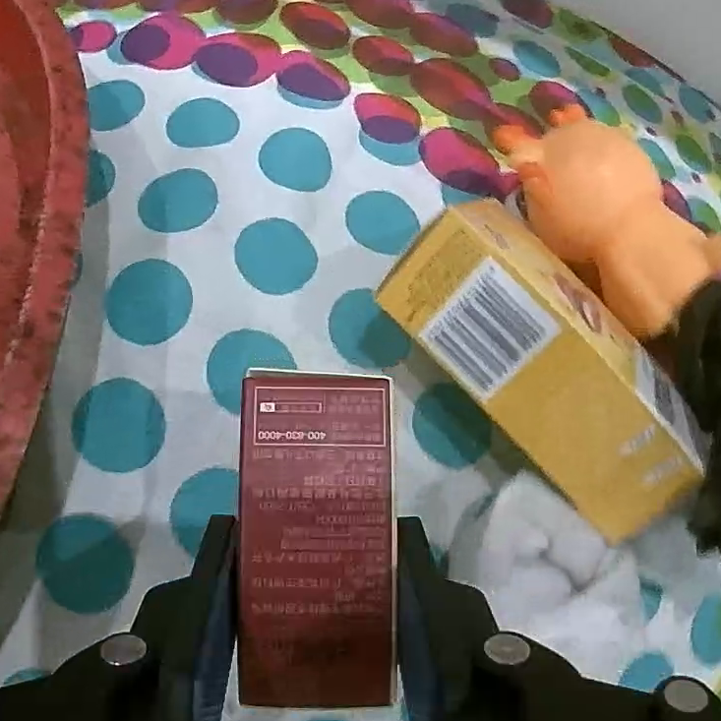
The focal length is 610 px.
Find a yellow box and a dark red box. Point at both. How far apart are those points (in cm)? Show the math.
Yellow box: pixel (479, 292), depth: about 12.6 cm
Dark red box: pixel (316, 505), depth: about 10.8 cm
Offset across the image: about 5.4 cm
Depth offset = 12.6 - 10.8 = 1.8 cm
Distance = sqrt(offset across the image^2 + depth offset^2) = sqrt(5.4^2 + 1.8^2) = 5.7 cm
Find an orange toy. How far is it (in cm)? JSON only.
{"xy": [594, 194], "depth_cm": 15.9}
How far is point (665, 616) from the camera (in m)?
0.157
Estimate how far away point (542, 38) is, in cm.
24.0
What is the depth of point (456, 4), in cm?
23.7
